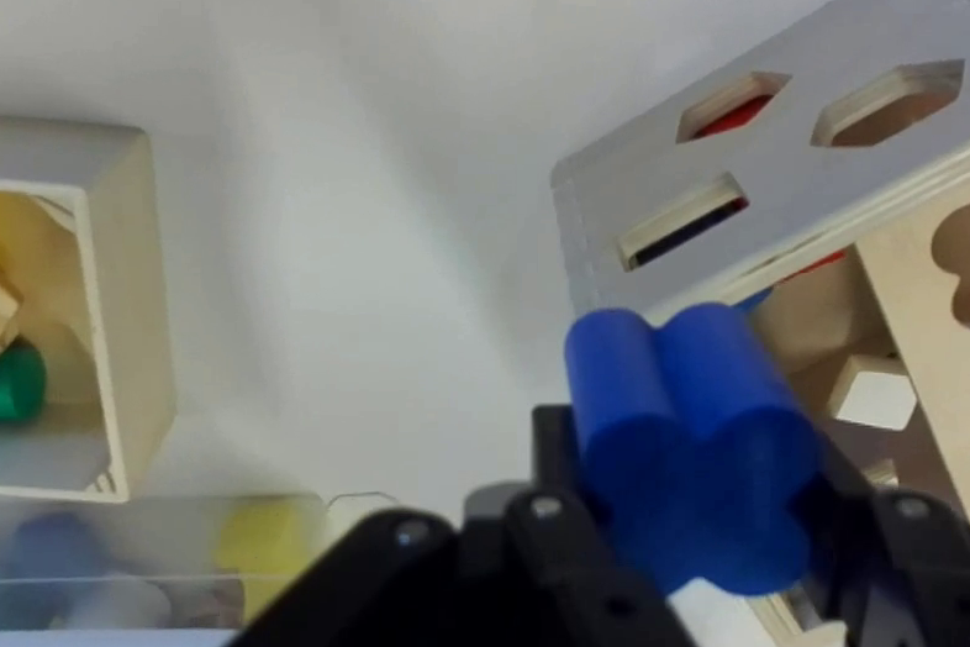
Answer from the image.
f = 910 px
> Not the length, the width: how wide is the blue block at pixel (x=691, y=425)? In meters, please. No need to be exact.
0.04 meters
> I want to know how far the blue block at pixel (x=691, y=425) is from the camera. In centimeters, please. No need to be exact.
14 centimeters
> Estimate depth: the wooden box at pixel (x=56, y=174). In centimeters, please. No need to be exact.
30 centimeters
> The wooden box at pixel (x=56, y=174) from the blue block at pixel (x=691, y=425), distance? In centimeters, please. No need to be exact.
25 centimeters
